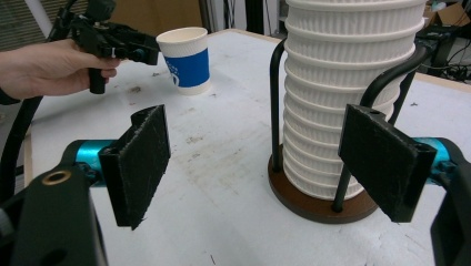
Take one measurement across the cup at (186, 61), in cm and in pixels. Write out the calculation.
Actual span ≈ 6.5 cm
Edges: (166, 62), (208, 60)
Span in the image = sqrt((208 - 166)^2 + (62 - 60)^2) = 42 px
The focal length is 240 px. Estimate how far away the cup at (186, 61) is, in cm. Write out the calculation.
Distance = focal length * actual span / span in the image = 240 * 6.5 / 42 = 37.1 cm
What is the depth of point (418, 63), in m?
0.132
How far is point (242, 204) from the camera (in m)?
0.220
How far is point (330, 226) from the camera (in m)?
0.195
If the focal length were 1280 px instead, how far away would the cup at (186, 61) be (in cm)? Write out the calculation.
Distance = focal length * actual span / span in the image = 1280 * 6.5 / 42 = 198.1 cm
